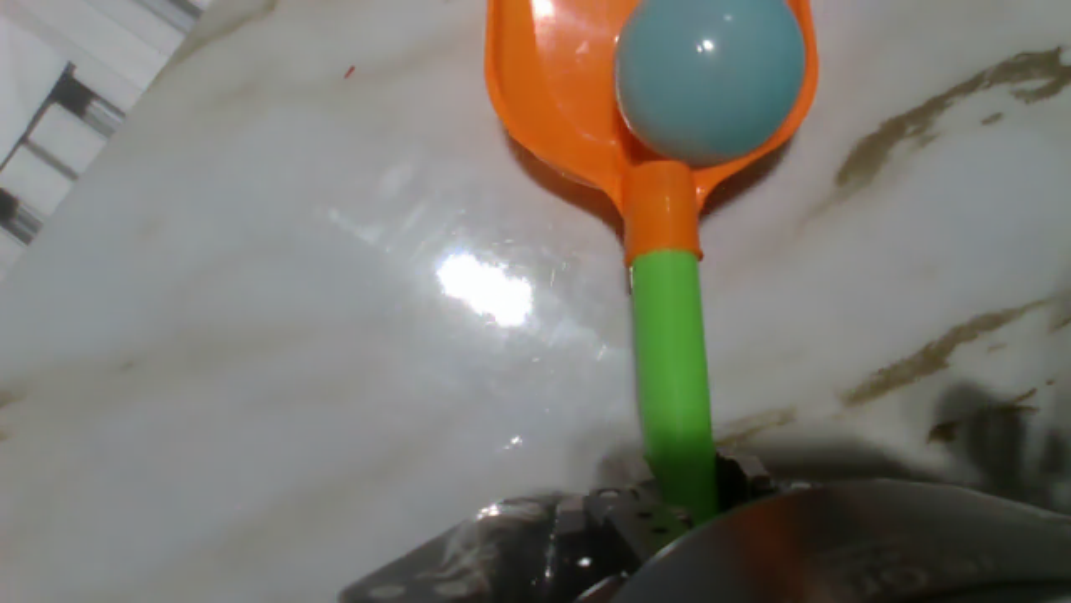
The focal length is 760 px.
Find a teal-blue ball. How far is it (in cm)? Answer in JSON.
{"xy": [712, 56], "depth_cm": 19.4}
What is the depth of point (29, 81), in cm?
26.4
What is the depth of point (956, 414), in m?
0.25
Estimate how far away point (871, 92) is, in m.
0.26
